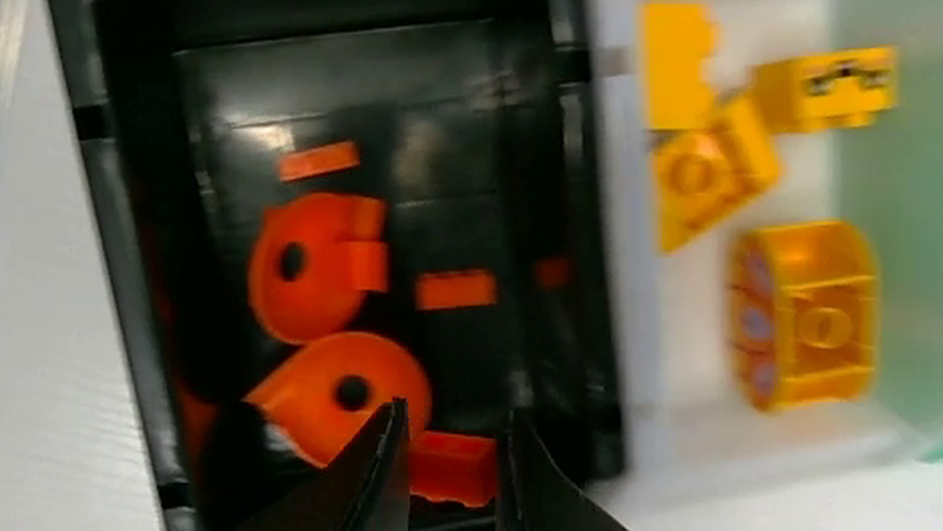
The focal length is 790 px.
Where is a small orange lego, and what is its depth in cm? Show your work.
Position in the image: (803, 280)
Endpoints: (802, 224), (802, 403)
Size in the image = 403 - 224 = 179 px
True size ≈ 5.9 cm
Distance from the camera = focal length * true size / size in the image = 790 * 5.9 / 179 = 26.0 cm
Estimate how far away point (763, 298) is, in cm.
25.8
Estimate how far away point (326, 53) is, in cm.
24.7
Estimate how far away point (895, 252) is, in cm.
25.8
